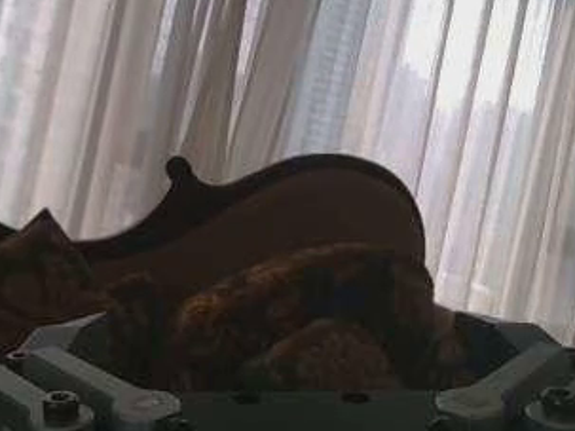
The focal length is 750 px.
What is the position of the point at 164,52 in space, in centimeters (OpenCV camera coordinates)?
(-40.6, -53.8, 241.5)

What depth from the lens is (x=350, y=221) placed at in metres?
2.038

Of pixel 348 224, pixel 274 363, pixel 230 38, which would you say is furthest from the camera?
pixel 230 38

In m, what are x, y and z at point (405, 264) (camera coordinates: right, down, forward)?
(0.292, 0.120, 1.907)

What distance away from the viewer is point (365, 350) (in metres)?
1.711

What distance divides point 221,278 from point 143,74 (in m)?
0.856

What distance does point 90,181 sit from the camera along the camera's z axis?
2.383 m

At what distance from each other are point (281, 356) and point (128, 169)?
1046 mm

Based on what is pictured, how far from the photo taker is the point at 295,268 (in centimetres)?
180.4

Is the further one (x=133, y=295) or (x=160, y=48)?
(x=160, y=48)

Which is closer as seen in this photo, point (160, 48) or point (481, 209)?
point (160, 48)

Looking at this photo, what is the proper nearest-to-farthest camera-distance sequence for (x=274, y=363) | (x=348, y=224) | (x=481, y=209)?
(x=274, y=363) < (x=348, y=224) < (x=481, y=209)

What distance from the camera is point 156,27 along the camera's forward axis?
2.393 metres

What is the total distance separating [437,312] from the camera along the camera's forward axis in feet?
6.515

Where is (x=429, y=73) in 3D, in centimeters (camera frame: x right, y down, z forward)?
(54.7, -55.2, 288.5)

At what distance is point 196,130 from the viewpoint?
8.192 feet

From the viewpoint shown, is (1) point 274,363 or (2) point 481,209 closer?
(1) point 274,363

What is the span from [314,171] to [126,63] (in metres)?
0.777

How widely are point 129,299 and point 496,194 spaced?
1.887 metres

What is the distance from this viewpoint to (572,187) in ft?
10.753

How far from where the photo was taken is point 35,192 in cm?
231.3

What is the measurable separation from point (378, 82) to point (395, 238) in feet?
2.921

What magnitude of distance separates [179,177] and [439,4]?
1.473 m
